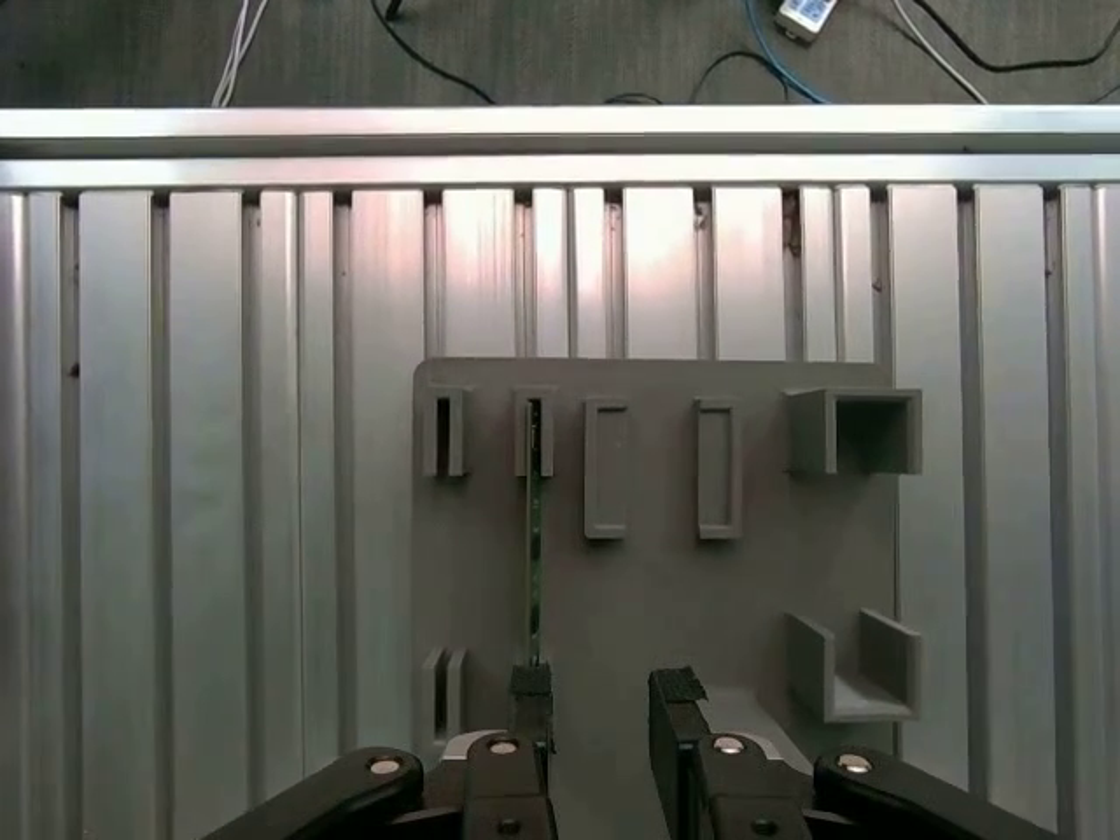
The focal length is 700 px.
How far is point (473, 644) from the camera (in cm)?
29.3
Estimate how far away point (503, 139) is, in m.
0.304
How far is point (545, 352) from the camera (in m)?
0.303
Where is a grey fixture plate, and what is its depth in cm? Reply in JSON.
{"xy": [683, 555], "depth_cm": 29.5}
